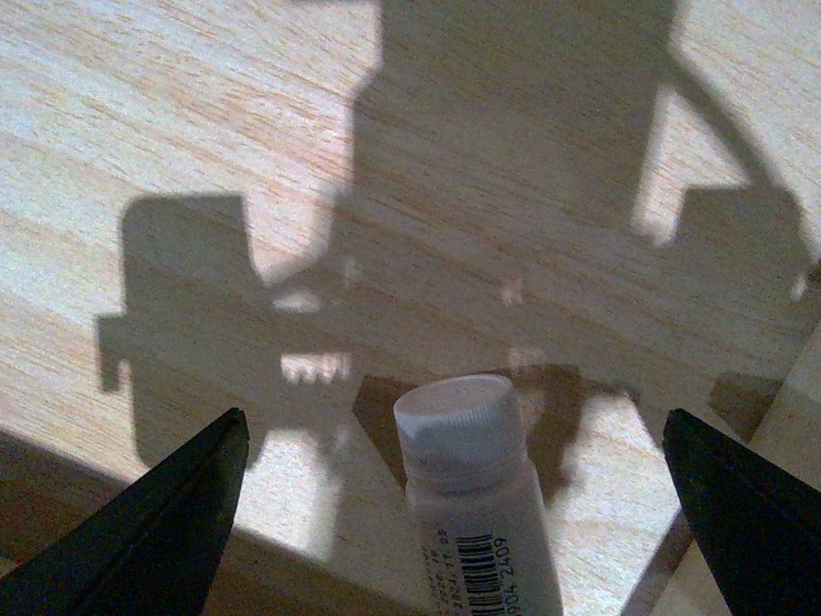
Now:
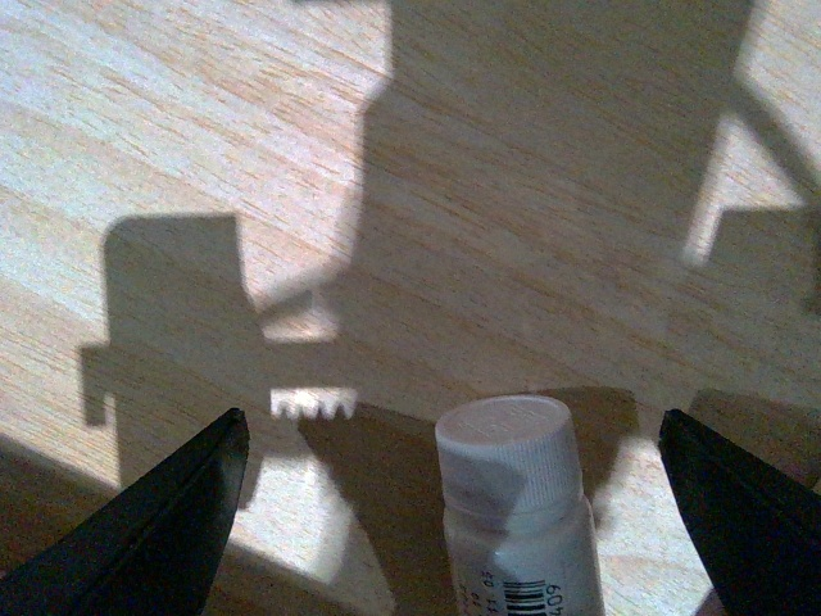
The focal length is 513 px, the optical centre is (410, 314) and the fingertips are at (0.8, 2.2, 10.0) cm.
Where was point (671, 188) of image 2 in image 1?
[600, 182]
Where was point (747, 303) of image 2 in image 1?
[678, 284]
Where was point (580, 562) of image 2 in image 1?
[527, 519]
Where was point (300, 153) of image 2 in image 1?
[264, 165]
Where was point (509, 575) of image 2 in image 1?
[461, 531]
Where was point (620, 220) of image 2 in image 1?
[554, 212]
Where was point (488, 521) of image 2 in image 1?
[441, 484]
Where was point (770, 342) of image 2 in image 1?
[700, 319]
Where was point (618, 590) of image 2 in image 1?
[575, 552]
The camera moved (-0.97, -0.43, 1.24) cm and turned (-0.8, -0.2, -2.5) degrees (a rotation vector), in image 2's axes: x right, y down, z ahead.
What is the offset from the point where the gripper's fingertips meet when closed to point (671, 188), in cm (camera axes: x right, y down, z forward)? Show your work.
Same point in image 1: (600, 182)
Lens distortion: small
Corrected for the turn = (600, 182) rotated by (0.8, 0.2, 2.5) degrees = (608, 183)
Parallax in x = 608 − 671 = -63 px
Pixels from centre = 608 − 410 = 198 px
Depth = (focal length × move right − pixels from centre × move ahead) ÷ parallax = (513 × (-0.97) − 198 × 1.24) ÷ (-63) = (-497.61 − 245.52) ÷ (-63) = -743.13 ÷ (-63) = 11.8 cm
Right of the camera = (x − centre x) × depth ÷ focal length = (671 − 410) × 11.8 ÷ 513 = 6.0 cm
Down from the camera = (y − centre y) × depth ÷ focal length = (188 − 314) × 11.8 ÷ 513 = -2.9 cm
From the fingertips = (right, down, depth) − fingertips = (6.0, -2.9, 11.8) − (0.8, 2.2, 10.0) = (5.2, -5.1, 1.8) cm
Between the fingers? no
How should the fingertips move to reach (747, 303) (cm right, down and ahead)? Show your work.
Same point in image 1: (678, 284)
Lens distortion: small
Corrected for the turn = (678, 284) rotated by (0.8, 0.2, 2.5) degrees = (682, 289)
Parallax in x = 682 − 747 = -65 px
Pixels from centre = 682 − 410 = 272 px
Depth = (focal length × move right − pixels from centre × move ahead) ÷ parallax = (513 × (-0.97) − 272 × 1.24) ÷ (-65) = (-497.61 − 337.28) ÷ (-65) = -834.89 ÷ (-65) = 12.8 cm
Right of the camera = (x − centre x) × depth ÷ focal length = (747 − 410) × 12.8 ÷ 513 = 8.4 cm
Down from the camera = (y − centre y) × depth ÷ focal length = (303 − 314) × 12.8 ÷ 513 = -0.3 cm
From the fingertips = (right, down, depth) − fingertips = (8.4, -0.3, 12.8) − (0.8, 2.2, 10.0) = (7.6, -2.5, 2.8) cm
Between the fingers? no
